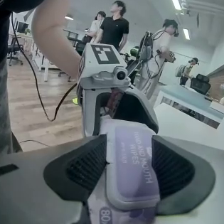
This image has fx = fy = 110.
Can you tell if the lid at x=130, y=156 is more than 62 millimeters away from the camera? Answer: yes
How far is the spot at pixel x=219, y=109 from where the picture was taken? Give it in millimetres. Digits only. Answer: 674
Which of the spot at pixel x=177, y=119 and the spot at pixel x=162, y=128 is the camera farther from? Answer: spot at pixel x=177, y=119
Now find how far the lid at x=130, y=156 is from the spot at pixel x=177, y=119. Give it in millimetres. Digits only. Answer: 343
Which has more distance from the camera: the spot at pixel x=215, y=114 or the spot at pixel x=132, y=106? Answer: spot at pixel x=215, y=114
